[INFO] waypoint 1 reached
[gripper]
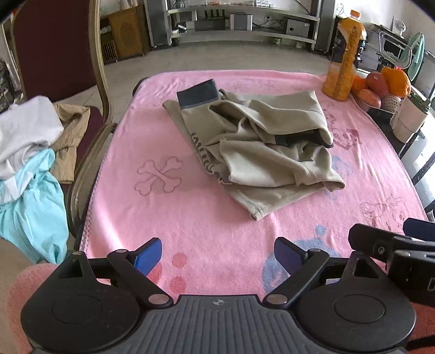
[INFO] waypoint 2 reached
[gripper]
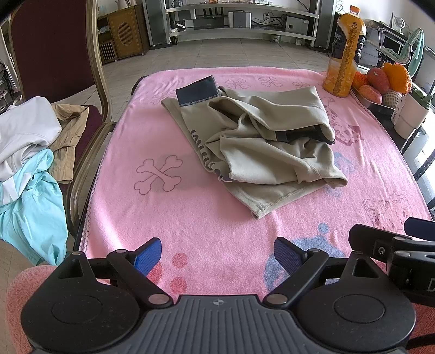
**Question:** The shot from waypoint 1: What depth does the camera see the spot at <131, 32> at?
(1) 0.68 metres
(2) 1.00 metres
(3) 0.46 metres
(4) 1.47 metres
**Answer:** 4

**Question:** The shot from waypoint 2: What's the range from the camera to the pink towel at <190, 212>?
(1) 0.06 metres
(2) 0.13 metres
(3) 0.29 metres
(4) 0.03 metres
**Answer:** 3

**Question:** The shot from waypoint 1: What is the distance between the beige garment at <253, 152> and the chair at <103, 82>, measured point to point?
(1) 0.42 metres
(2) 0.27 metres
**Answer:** 1

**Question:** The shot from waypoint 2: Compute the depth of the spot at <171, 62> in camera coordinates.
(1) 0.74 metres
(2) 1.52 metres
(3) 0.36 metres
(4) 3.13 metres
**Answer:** 2

